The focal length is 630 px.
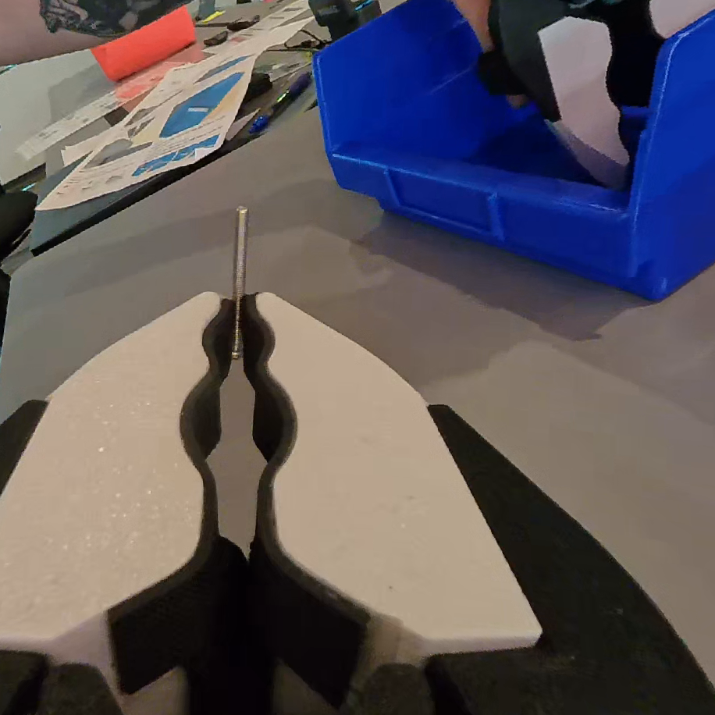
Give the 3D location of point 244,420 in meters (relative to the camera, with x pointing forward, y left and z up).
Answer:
(0.286, 0.055, -0.029)

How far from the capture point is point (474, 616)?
71mm

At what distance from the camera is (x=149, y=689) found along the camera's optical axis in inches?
7.60

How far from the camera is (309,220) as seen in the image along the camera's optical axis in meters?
0.434

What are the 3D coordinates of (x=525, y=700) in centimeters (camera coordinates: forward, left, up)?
(6.4, -1.5, -3.2)

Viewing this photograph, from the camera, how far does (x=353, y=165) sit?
358 millimetres

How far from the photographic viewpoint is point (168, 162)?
0.688 m

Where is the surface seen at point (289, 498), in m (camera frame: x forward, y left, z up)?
(0.080, 0.010, -0.018)

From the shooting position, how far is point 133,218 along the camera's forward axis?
1.863ft

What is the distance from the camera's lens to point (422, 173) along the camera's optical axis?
0.310 m

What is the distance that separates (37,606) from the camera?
0.202ft

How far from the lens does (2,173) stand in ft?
14.362
